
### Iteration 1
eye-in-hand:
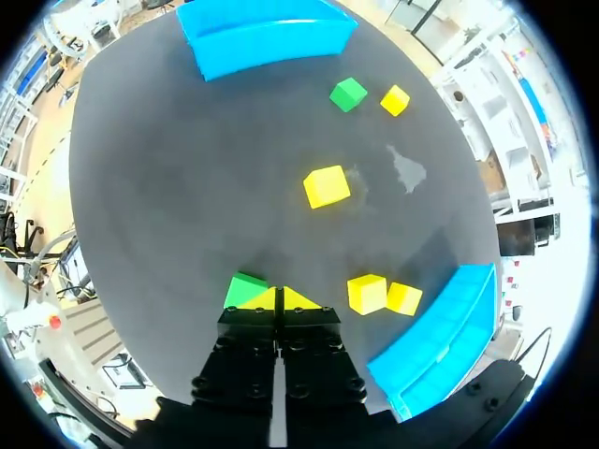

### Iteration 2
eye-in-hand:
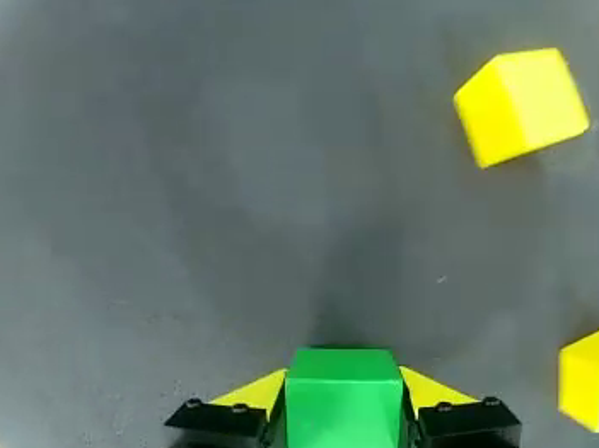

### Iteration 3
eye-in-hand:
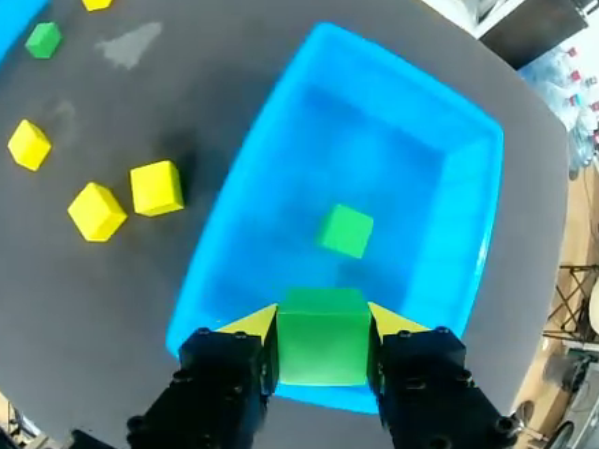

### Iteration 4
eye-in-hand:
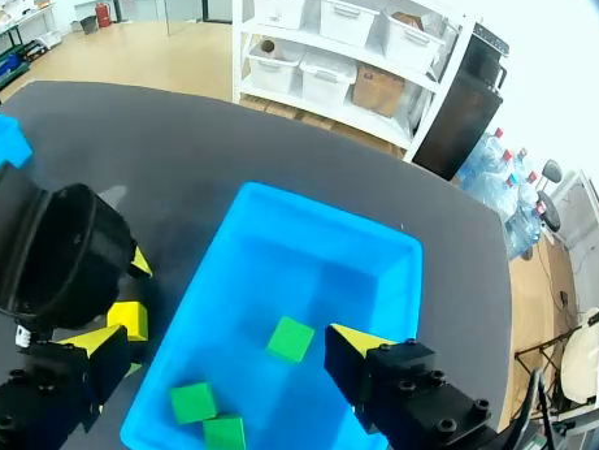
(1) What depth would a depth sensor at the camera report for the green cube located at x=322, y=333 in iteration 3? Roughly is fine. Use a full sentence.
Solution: Measured from the camera, the green cube located at x=322, y=333 in iteration 3 is 10cm away.
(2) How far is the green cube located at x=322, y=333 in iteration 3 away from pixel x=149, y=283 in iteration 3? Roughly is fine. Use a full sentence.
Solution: distance from the green cube located at x=322, y=333 in iteration 3 to pixel x=149, y=283 in iteration 3 is roughly 16cm
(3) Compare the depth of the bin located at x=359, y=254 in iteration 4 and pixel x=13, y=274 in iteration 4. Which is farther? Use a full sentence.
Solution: Between the bin located at x=359, y=254 in iteration 4 and pixel x=13, y=274 in iteration 4, the object deeper in the scene is the bin located at x=359, y=254 in iteration 4.
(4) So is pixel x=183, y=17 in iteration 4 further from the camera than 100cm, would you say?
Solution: yes
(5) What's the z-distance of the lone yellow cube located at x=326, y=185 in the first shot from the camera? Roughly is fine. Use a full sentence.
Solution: The lone yellow cube located at x=326, y=185 in the first shot has a depth from the camera of 17cm.
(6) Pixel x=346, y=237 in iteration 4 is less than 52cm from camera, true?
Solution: yes
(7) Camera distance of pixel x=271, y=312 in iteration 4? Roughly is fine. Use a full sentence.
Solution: Measured from the camera, pixel x=271, y=312 in iteration 4 is 24cm away.
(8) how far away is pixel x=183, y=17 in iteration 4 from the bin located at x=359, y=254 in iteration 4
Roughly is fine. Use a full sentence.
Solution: The 3D distance between the bin located at x=359, y=254 in iteration 4 and pixel x=183, y=17 in iteration 4 comes to 367cm.
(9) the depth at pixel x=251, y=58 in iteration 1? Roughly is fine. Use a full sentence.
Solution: The camera's distance to pixel x=251, y=58 in iteration 1 comes out to 18cm.
